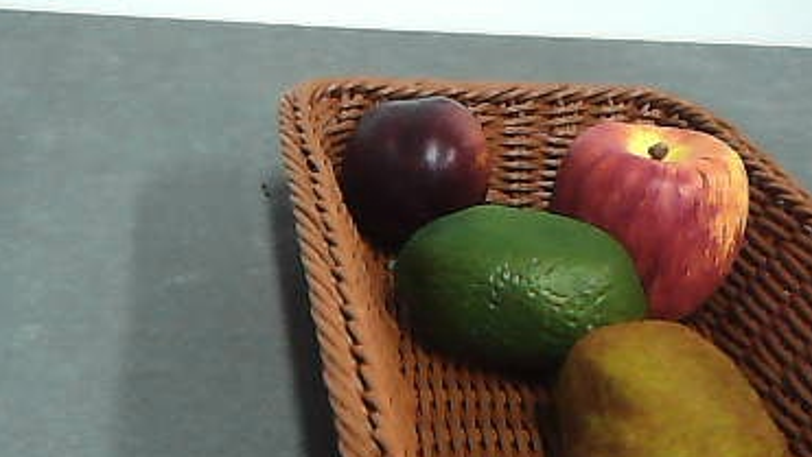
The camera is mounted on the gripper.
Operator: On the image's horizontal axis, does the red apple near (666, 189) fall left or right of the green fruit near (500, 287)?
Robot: right
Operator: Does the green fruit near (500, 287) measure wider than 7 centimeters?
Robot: No.
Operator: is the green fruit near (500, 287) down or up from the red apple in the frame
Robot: down
